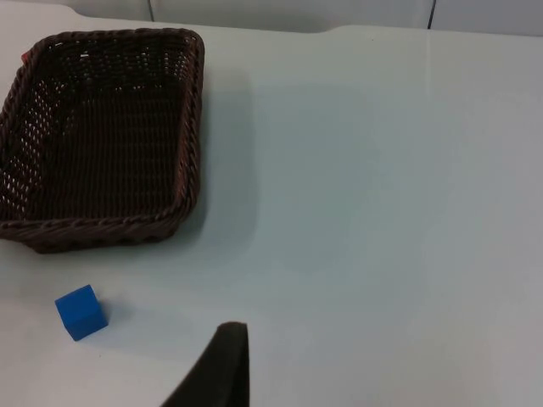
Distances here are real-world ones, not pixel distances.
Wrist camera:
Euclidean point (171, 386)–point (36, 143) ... 29.7 cm.
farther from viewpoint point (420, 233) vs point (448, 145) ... Point (448, 145).
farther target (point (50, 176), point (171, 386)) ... Point (50, 176).
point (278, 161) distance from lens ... 55.5 cm.
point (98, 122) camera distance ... 59.3 cm.
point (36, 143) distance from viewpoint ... 53.6 cm.
